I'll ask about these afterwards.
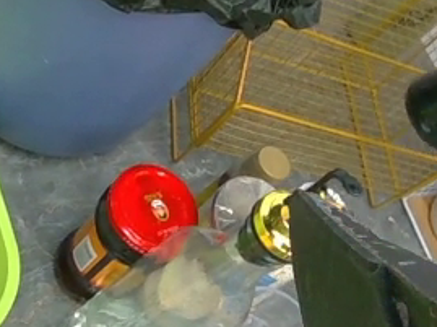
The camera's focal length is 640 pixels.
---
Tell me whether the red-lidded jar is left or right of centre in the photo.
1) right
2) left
2

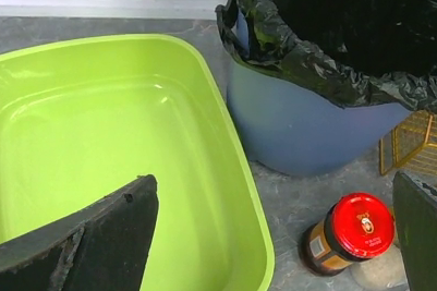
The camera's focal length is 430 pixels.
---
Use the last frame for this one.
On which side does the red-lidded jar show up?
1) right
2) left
1

